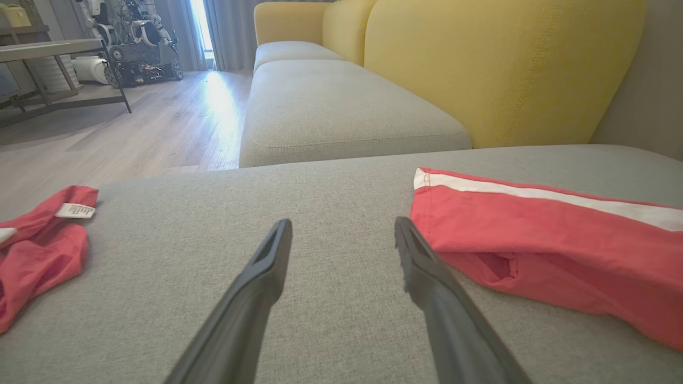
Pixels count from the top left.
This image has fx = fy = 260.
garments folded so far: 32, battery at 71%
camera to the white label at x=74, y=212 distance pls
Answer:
0.27 m
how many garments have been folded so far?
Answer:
32 garments
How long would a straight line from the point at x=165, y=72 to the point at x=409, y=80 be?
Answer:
2.76 m
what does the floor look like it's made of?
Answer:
It looks like light wood or wood-effect planks.
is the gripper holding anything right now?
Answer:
No, the jaws are open and empty.
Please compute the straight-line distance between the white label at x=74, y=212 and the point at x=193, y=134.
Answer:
1.37 m
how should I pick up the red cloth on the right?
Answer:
Pinch a fold near its left end and lift slowly so it doesn't drag or snag.
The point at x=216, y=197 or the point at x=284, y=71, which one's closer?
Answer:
The point at x=216, y=197
